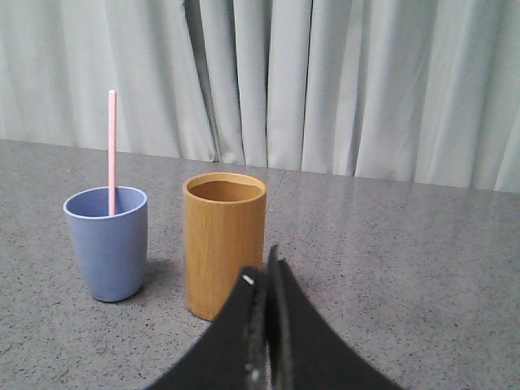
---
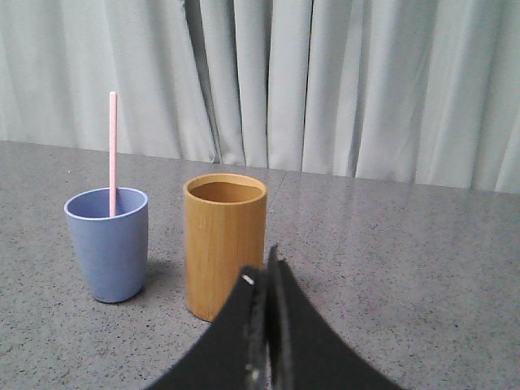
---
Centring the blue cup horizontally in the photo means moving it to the right.
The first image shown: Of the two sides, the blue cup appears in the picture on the left.
